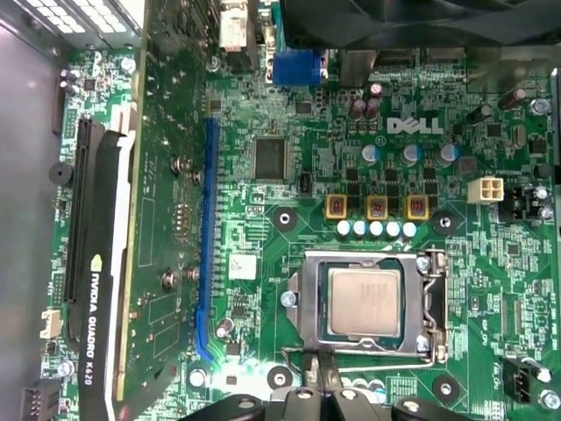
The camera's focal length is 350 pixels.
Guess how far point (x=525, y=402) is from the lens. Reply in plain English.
14.5 centimeters from the camera.

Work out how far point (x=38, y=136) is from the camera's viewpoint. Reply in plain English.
Approximately 17.1 centimeters.

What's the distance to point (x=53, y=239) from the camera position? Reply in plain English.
17.5 centimeters or so.

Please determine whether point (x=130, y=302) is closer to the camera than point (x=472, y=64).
yes

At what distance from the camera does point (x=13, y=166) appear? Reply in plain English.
It's 16.3 centimeters away.

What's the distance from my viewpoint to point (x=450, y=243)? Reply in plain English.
16.1 centimeters or so.

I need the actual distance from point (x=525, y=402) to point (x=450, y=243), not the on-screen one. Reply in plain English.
approx 7.2 centimeters

